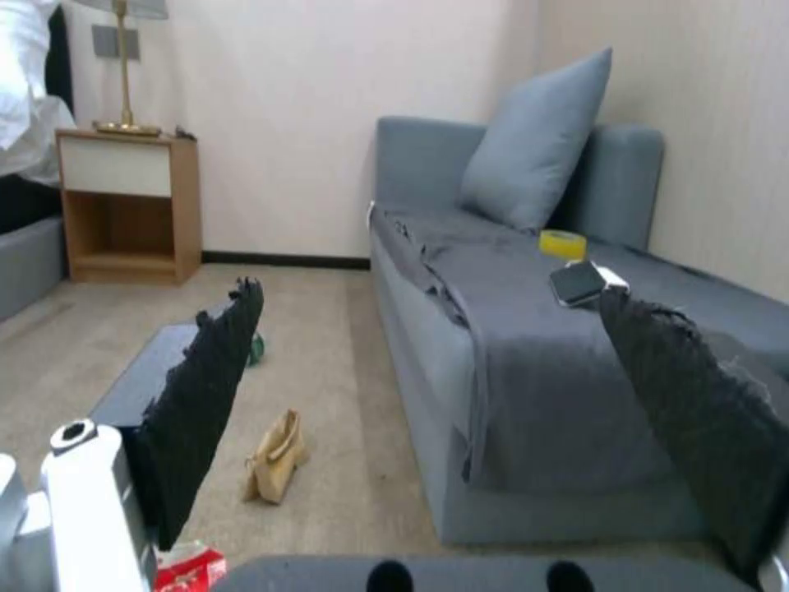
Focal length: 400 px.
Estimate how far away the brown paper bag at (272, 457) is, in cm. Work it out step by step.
True span ≈ 7.5 cm
Endpoints: (258, 448), (293, 470)
Span in pixels = √((293 − 258)² + (470 − 448)²) = 41 px
Distance from the camera = focal length × true span ÷ span in pixels = 400 × 7.5 ÷ 41 = 73.2 cm
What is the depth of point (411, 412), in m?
0.874
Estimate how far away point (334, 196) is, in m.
1.974
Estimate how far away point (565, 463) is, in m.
0.582
